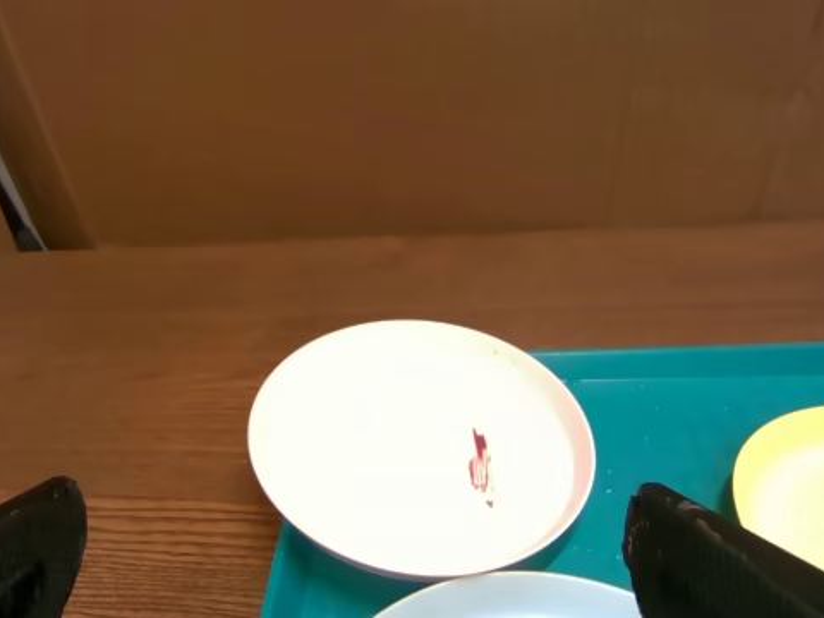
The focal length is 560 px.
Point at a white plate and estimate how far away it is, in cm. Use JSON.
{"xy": [385, 400], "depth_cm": 34.4}
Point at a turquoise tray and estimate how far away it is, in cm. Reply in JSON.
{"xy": [675, 402], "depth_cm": 34.4}
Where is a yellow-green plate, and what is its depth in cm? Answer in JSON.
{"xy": [817, 483], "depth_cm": 27.8}
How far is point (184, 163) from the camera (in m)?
0.646
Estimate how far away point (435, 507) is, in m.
0.286
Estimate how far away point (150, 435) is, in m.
0.370
